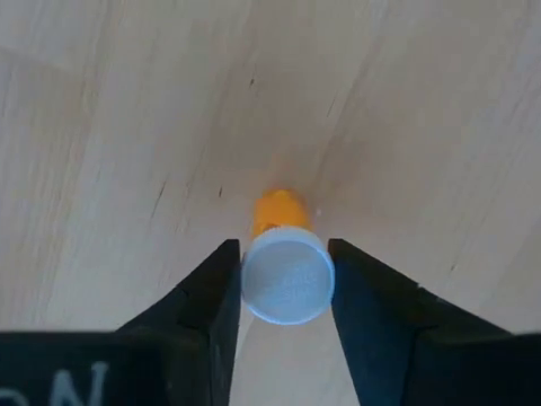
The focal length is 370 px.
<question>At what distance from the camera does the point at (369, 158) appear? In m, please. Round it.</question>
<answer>0.15 m.</answer>
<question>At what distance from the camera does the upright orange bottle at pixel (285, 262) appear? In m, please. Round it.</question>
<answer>0.09 m.</answer>
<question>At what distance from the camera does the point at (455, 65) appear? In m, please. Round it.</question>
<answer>0.14 m.</answer>
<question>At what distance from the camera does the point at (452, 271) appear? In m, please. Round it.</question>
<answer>0.16 m.</answer>
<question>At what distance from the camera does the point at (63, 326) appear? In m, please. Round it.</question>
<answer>0.16 m.</answer>
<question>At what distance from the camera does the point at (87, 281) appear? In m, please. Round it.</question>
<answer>0.16 m.</answer>
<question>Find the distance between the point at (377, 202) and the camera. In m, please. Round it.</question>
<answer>0.15 m.</answer>
